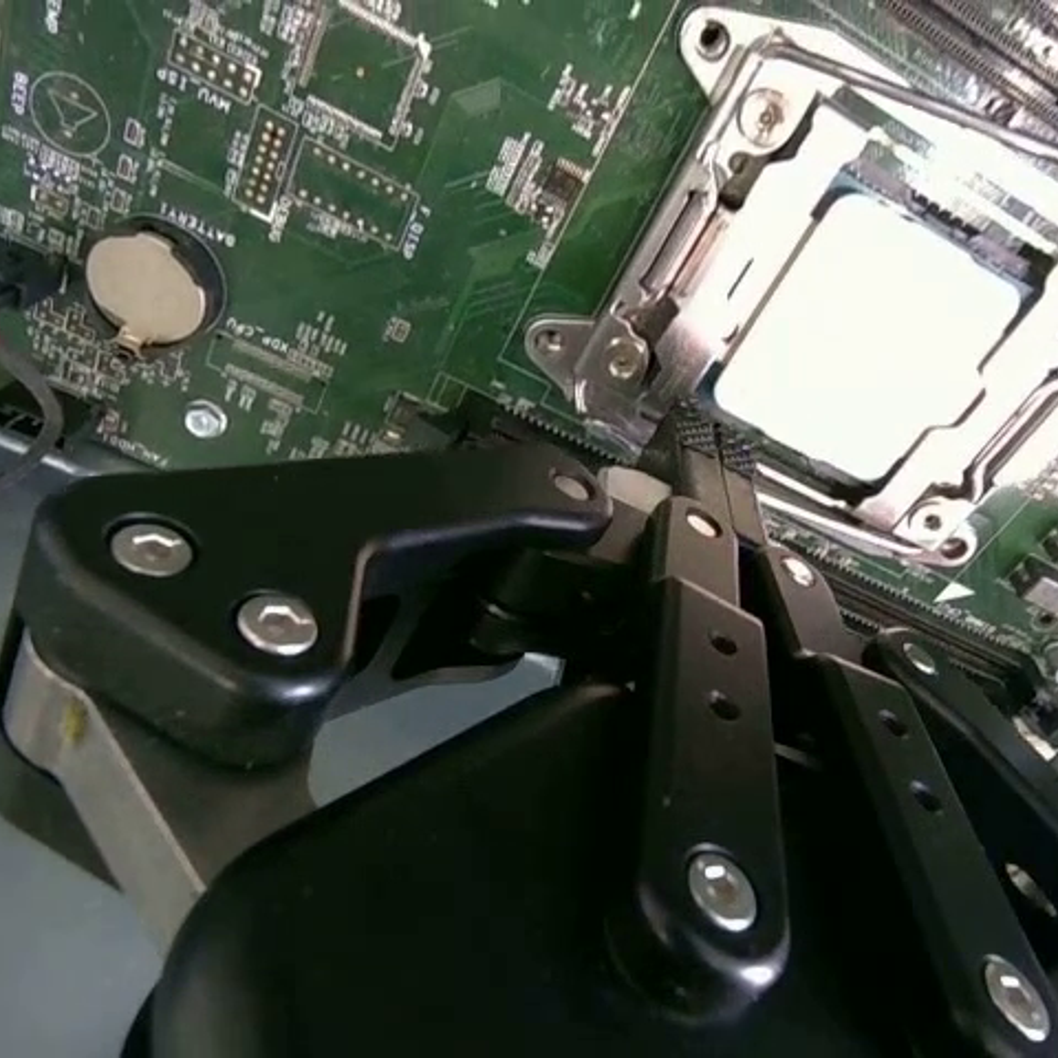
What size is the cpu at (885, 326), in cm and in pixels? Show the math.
Real size ≈ 4.3 cm
Endpoints: (804, 453), (942, 238)
Size in the image = √((942 − 804)² + (453 − 238)²) = 255 px
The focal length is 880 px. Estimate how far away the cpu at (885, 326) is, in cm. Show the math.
Distance from the camera = focal length × real size ÷ size in the image = 880 × 4.3 ÷ 255 = 14.8 cm
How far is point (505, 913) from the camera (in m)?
0.062
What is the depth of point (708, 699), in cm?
8.2
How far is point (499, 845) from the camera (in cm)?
6.7
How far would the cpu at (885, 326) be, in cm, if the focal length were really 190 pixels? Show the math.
Distance from the camera = focal length × real size ÷ size in the image = 190 × 4.3 ÷ 255 = 3.2 cm
